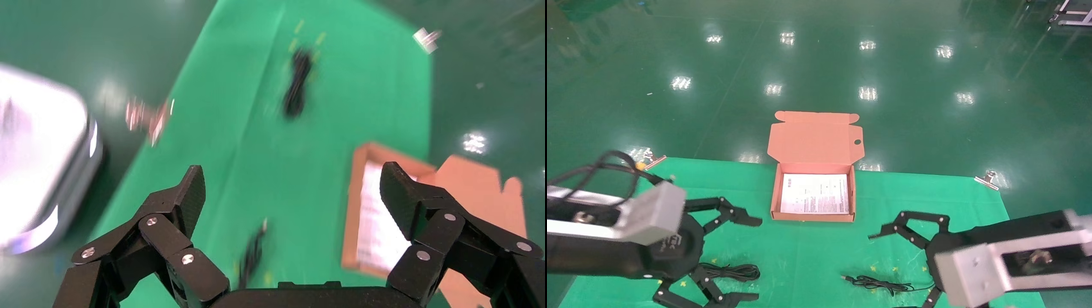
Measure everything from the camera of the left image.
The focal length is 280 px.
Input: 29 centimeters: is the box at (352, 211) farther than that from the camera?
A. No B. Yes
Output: B
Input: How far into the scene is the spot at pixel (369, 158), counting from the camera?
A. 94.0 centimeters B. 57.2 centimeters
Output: B
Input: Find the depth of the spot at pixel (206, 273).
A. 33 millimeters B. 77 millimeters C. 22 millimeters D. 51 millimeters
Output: B
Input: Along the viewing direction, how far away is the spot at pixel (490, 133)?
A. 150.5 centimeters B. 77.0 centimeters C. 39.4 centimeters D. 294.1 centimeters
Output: B
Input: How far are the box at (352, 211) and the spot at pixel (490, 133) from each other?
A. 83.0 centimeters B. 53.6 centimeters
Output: B
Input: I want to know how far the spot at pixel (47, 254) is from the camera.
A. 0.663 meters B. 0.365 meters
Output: B
